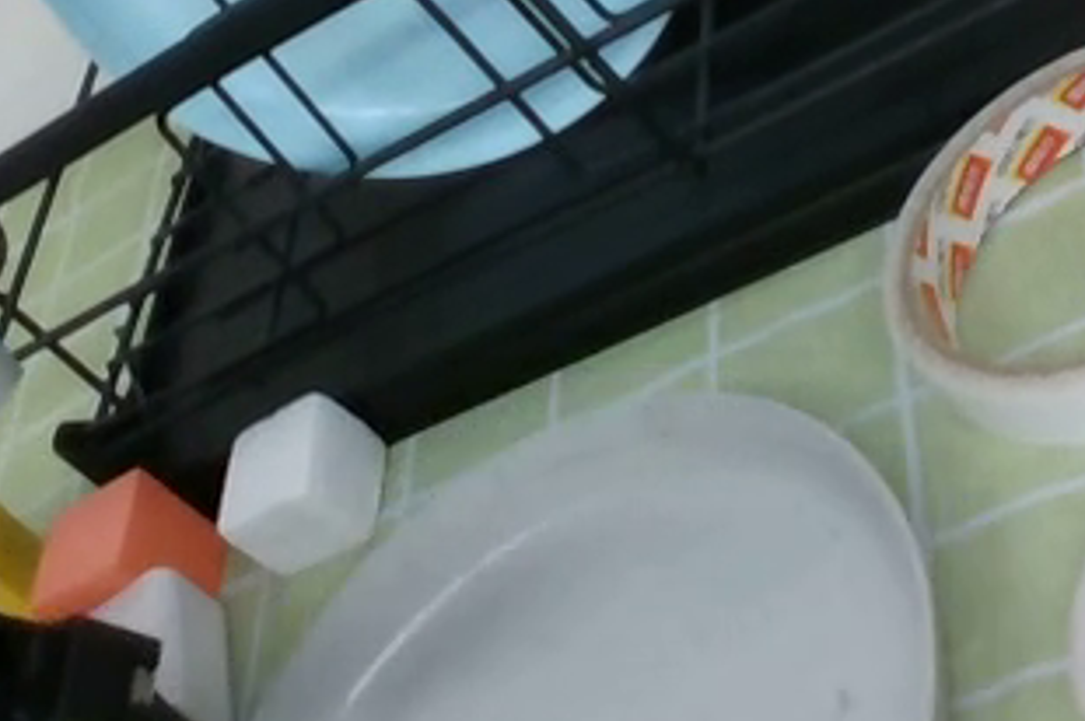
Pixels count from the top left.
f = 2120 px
> camera to the white charger block at pixel (306,467) distance pls
Its depth is about 21 inches.
